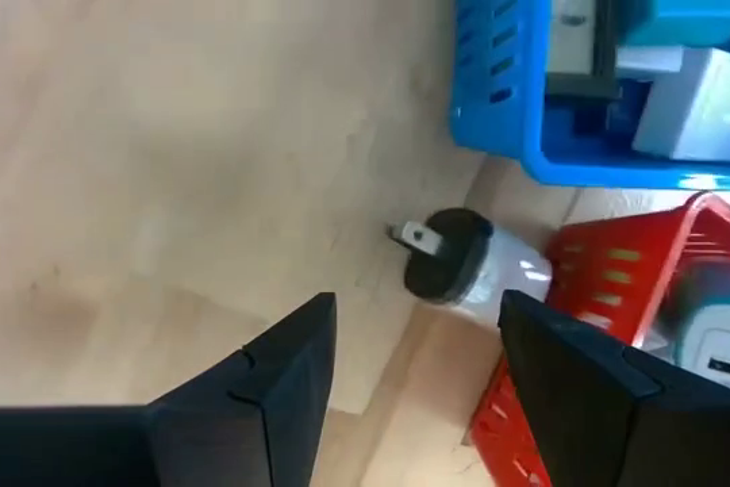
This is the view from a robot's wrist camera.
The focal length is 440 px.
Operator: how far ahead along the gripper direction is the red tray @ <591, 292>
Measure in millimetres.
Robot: About 29 mm.
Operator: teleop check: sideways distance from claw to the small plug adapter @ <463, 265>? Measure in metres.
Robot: Right: 0.012 m.
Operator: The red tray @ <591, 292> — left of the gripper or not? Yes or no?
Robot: No.
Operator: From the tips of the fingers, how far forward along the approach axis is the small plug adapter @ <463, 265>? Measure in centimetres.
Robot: About 2.3 cm.
